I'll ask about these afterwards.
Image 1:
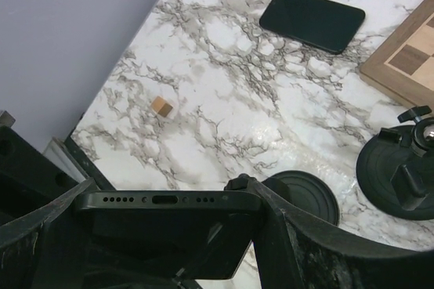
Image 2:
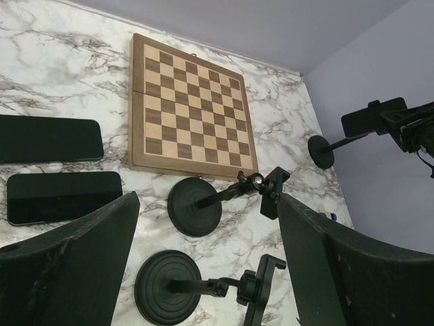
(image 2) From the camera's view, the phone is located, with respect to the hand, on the left.
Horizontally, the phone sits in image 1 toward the right.
